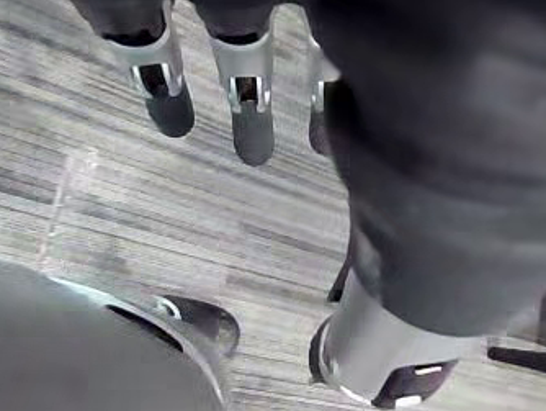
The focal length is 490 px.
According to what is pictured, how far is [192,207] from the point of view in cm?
64.4

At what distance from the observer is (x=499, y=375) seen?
83.7 cm

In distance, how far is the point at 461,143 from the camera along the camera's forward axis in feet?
0.194

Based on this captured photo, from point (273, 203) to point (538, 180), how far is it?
0.630m

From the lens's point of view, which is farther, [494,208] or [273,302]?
[273,302]

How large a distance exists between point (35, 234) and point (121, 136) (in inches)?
5.88

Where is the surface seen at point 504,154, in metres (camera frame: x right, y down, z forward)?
(0.028, -0.006, 0.059)

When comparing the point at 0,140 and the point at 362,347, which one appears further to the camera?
the point at 0,140

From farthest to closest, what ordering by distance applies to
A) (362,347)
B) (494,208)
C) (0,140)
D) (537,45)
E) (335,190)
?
(335,190) > (0,140) > (362,347) > (494,208) > (537,45)

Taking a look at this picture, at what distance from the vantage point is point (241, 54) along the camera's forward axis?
15.8 centimetres

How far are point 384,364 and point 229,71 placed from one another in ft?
0.339

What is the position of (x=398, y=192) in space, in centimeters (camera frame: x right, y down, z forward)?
(1.8, -0.2, 7.1)

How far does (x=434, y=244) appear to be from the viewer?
0.079 metres

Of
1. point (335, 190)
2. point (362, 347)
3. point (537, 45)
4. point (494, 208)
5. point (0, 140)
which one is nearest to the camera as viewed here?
point (537, 45)

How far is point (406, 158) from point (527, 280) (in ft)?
0.115

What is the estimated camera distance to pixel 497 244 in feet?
0.248

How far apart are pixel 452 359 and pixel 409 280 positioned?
5.0 centimetres

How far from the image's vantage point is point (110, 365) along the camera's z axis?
5.10 inches

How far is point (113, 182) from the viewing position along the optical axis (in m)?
0.611

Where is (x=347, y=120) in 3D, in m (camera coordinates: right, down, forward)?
(0.011, -0.012, 0.070)

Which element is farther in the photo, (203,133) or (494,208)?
(203,133)

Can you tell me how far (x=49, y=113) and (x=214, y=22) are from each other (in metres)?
0.521

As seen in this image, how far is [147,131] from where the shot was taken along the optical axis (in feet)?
2.073
